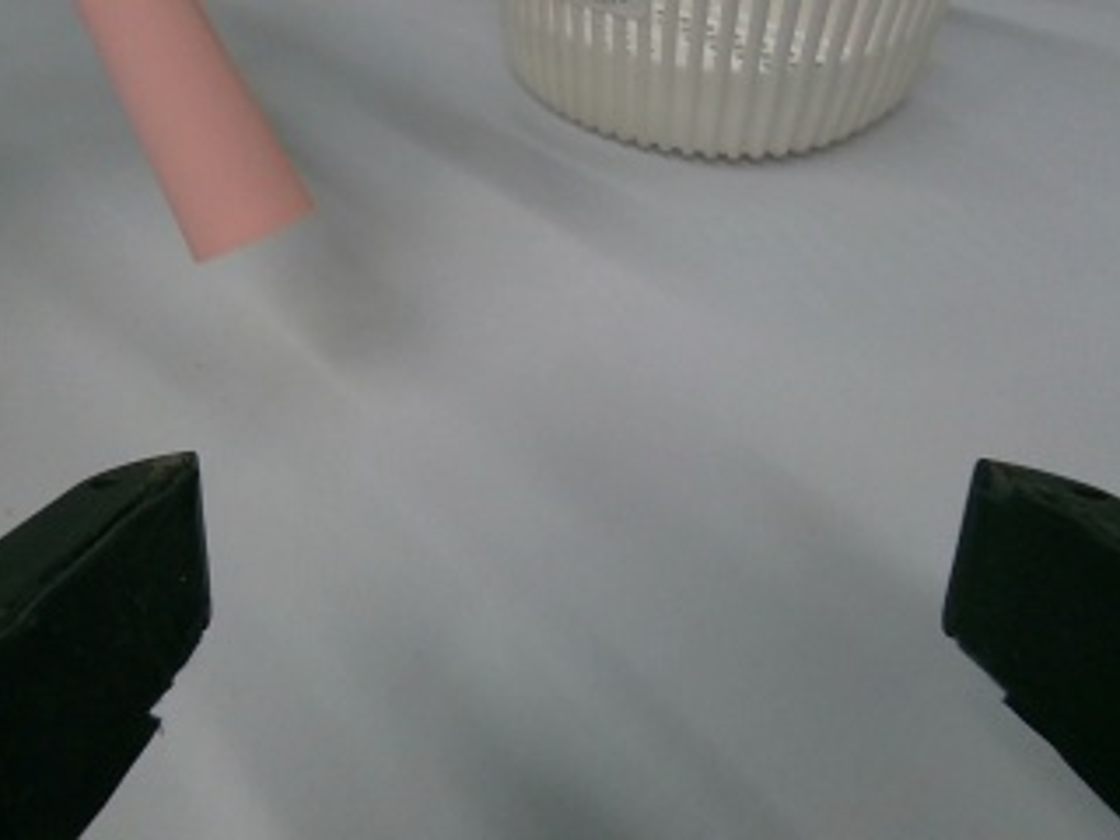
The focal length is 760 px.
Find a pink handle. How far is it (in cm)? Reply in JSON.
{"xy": [225, 169], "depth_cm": 16.3}
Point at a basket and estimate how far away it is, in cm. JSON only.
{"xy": [698, 78], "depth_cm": 22.3}
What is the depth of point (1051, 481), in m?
0.08
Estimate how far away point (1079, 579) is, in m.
0.07
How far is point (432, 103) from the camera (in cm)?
28.7
